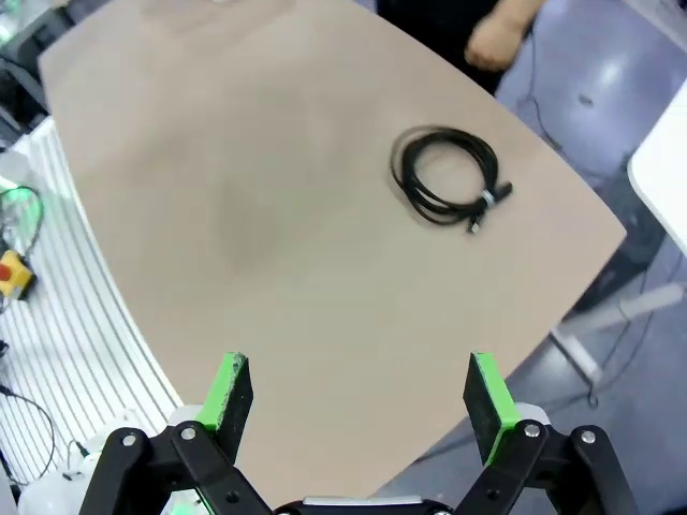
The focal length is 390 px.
pixel column 436, row 189 camera distance = 48.2 centimeters
pixel column 609, row 68 camera distance = 162.1 centimeters
pixel column 50, row 219 camera distance = 68.7 centimeters
pixel column 573, row 408 camera distance = 119.1 centimeters
pixel column 539, row 23 camera distance = 174.4 centimeters
